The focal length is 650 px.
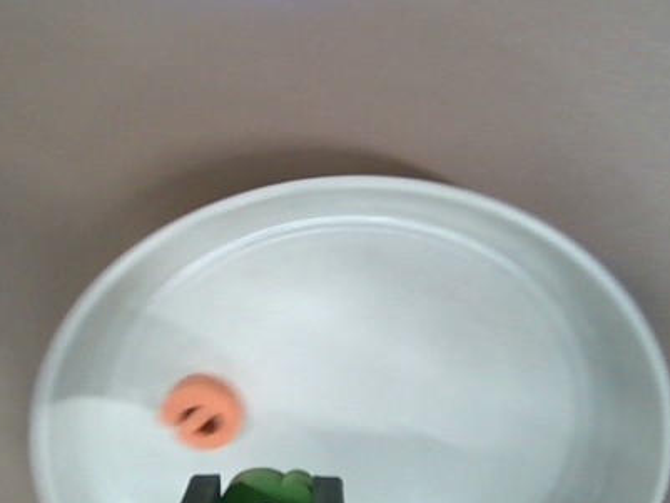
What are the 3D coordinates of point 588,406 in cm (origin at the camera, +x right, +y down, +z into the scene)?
(8.1, 5.0, 20.6)

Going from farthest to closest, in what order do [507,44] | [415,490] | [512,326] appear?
[415,490], [512,326], [507,44]

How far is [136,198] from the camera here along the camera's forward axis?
0.630 feet

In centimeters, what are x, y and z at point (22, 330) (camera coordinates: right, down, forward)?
(-10.3, 2.6, 20.7)

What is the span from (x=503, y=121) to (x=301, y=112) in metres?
0.06

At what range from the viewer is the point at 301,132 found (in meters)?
0.19

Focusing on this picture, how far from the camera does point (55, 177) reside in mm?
190

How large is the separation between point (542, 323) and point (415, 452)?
63mm

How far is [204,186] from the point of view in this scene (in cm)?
19.1

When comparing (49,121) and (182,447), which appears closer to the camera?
(49,121)

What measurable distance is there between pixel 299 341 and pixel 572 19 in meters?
0.12

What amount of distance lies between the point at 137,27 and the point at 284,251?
0.07 metres

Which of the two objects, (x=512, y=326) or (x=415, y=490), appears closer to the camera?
(x=512, y=326)

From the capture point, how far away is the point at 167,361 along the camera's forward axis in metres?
0.20

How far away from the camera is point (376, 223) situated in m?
0.19

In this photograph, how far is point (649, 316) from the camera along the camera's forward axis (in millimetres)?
208

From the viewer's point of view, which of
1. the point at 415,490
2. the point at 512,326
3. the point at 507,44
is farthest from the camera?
the point at 415,490

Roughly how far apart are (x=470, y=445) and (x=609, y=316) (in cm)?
6.6

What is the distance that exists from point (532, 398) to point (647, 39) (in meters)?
0.11

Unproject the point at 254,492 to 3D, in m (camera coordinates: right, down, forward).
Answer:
(-0.018, 0.055, 0.144)

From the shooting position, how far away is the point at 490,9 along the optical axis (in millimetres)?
175

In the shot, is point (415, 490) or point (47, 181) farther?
point (415, 490)

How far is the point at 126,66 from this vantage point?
0.18m
